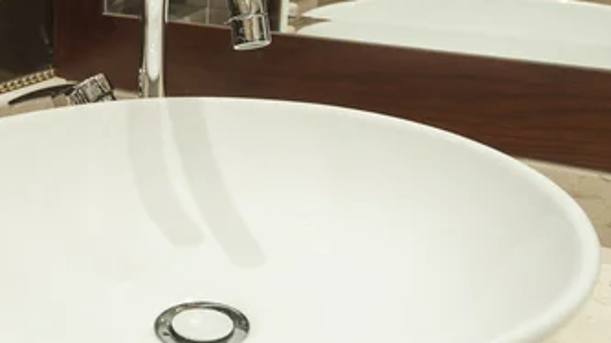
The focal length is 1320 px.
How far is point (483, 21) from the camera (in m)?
0.95
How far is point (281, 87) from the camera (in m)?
1.01
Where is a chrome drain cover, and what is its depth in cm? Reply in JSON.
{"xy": [202, 327], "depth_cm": 82.1}
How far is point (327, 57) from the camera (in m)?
0.99
